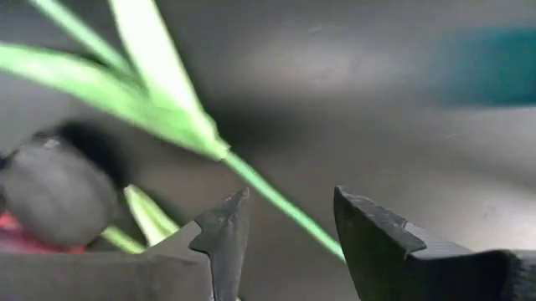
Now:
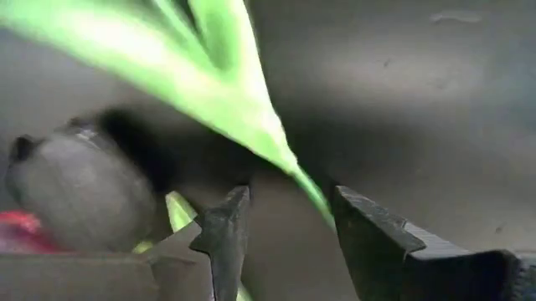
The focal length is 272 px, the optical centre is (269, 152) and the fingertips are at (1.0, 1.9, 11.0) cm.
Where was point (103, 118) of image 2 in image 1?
[61, 128]
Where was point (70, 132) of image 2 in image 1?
[36, 145]
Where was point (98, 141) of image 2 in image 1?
[61, 149]
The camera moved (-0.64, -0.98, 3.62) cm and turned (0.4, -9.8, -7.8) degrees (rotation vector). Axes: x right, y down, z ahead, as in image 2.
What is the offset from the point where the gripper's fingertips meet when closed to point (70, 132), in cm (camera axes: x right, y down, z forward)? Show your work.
Match in image 1: (36, 145)
Lens distortion: small
Corrected for the turn = (36, 145) rotated by (-0.4, 9.8, 7.8) degrees = (109, 123)
Shift in x = 109 − 70 = 39 px
Pixels from centre = 109 − 269 = -160 px
Depth = (focal length × move right − pixels from centre × move ahead) ÷ shift = (272 × (-0.64) − (-160) × 3.62) ÷ 39 = (-174.08 − (-579.2)) ÷ 39 = 405.12 ÷ 39 = 10.4 cm
Right of the camera = (x − centre x) × depth ÷ focal length = (70 − 269) × 10.4 ÷ 272 = -7.6 cm
Down from the camera = (y − centre y) × depth ÷ focal length = (132 − 152) × 10.4 ÷ 272 = -0.8 cm
From the fingertips = (right, down, depth) − fingertips = (-7.6, -0.8, 10.4) − (1.0, 1.9, 11.0) = (-8.6, -2.7, -0.6) cm
Is that point where the fingertips would close? no
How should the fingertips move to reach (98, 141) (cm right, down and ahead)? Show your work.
Match in image 1: (61, 149)
Lens distortion: small
Corrected for the turn = (61, 149) rotated by (-0.4, 9.8, 7.8) degrees = (129, 129)
Shift in x = 129 − 98 = 31 px
Pixels from centre = 129 − 269 = -140 px
Depth = (focal length × move right − pixels from centre × move ahead) ÷ shift = (272 × (-0.64) − (-140) × 3.62) ÷ 31 = (-174.08 − (-506.8)) ÷ 31 = 332.72 ÷ 31 = 10.7 cm
Right of the camera = (x − centre x) × depth ÷ focal length = (98 − 269) × 10.7 ÷ 272 = -6.7 cm
Down from the camera = (y − centre y) × depth ÷ focal length = (141 − 152) × 10.7 ÷ 272 = -0.4 cm
From the fingertips = (right, down, depth) − fingertips = (-6.7, -0.4, 10.7) − (1.0, 1.9, 11.0) = (-7.7, -2.3, -0.3) cm
Is that point where the fingertips would close? no
